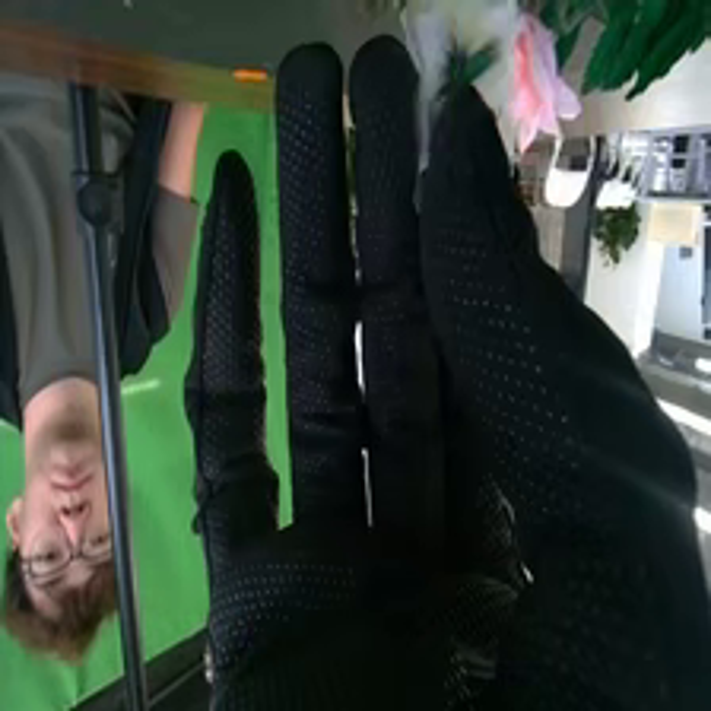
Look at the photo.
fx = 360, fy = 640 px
Q1. Estimate depth: the surface at (46, 471).
(A) 1299 mm
(B) 608 mm
A1. (B) 608 mm

Q2. Could you estimate how far the surface at (68, 290) is from the camera?
(A) 626 mm
(B) 2467 mm
(C) 315 mm
(D) 1242 mm
A2. (A) 626 mm

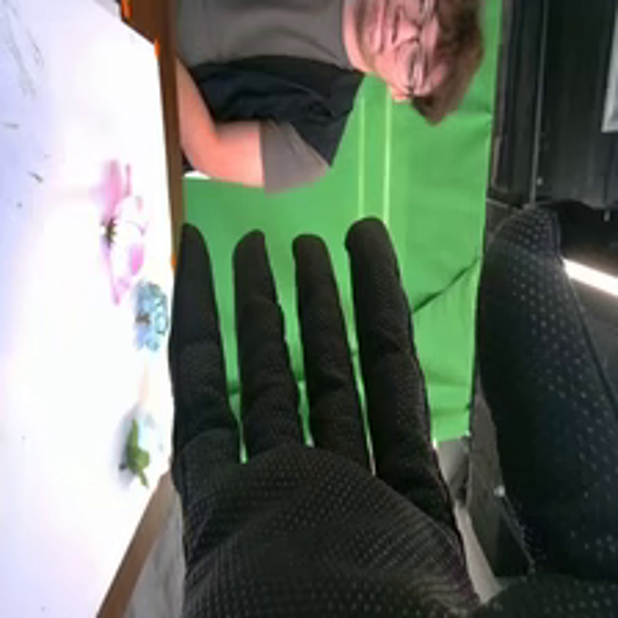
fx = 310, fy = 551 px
Q3. Estimate depth: the surface at (583, 183).
(A) 1017 mm
(B) 1902 mm
A3. (B) 1902 mm

Q4. Could you estimate how far the pink flower at (125, 235) is from the camera?
(A) 400 mm
(B) 583 mm
(C) 275 mm
A4. (C) 275 mm

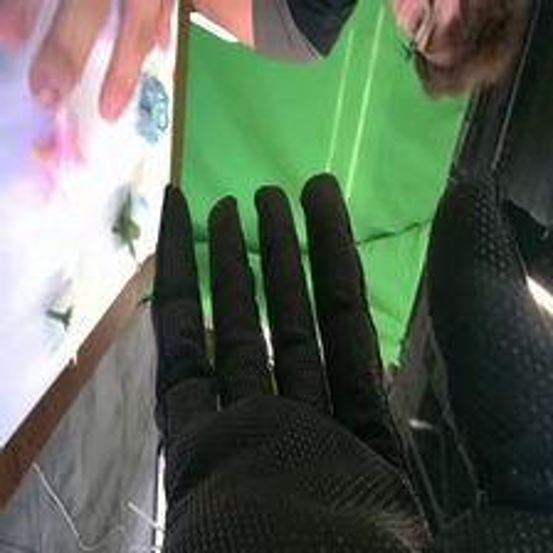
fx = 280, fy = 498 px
Q5. Estimate depth: the surface at (317, 77).
(A) 1338 mm
(B) 1953 mm
A5. (A) 1338 mm

Q6. Could you estimate how far the pink flower at (55, 154) is from the camera?
(A) 111 mm
(B) 397 mm
(C) 210 mm
(D) 59 mm
A6. (C) 210 mm

